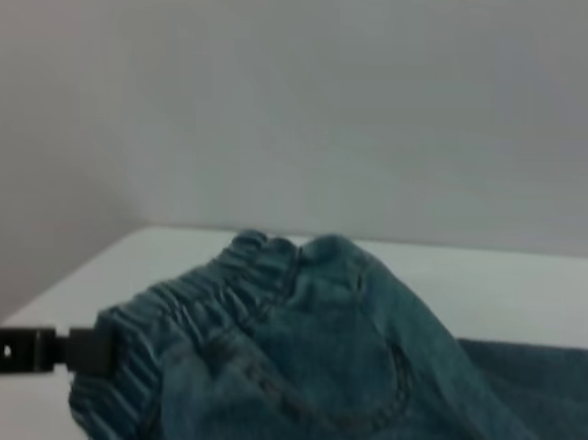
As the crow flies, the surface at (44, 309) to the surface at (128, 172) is 13.9 centimetres.
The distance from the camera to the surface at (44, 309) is 74.2 centimetres.
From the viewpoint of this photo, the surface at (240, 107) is 57.8 centimetres away.
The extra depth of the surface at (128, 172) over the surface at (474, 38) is 34.4 centimetres.
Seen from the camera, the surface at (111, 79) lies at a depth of 66.2 centimetres.
